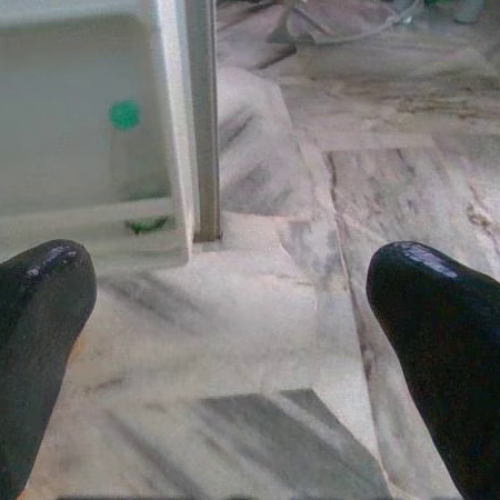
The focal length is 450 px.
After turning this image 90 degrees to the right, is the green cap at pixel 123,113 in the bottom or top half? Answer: top
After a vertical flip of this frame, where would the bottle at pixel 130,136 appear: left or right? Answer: left
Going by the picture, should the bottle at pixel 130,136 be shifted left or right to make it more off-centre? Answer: left
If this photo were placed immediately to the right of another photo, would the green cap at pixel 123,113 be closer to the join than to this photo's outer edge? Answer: yes
